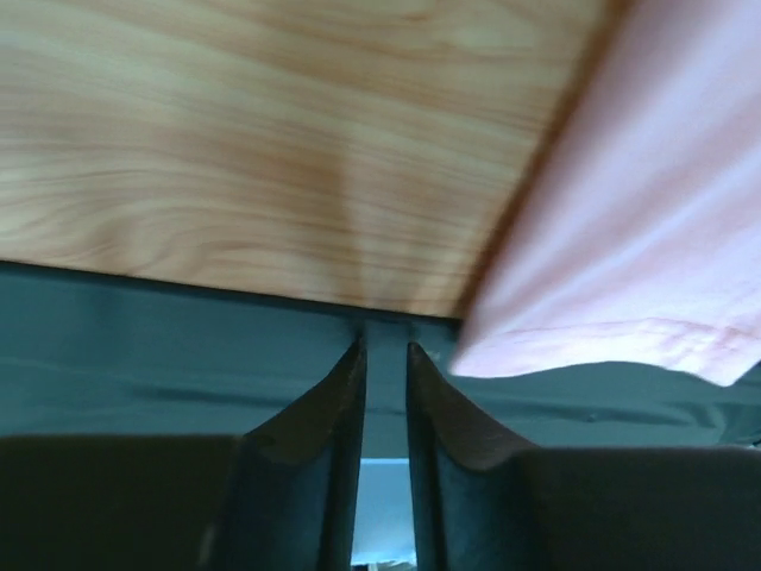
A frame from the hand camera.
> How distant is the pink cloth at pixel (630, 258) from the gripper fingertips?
roughly 76 mm
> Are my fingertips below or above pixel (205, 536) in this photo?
above
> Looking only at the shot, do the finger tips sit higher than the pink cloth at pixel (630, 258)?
no
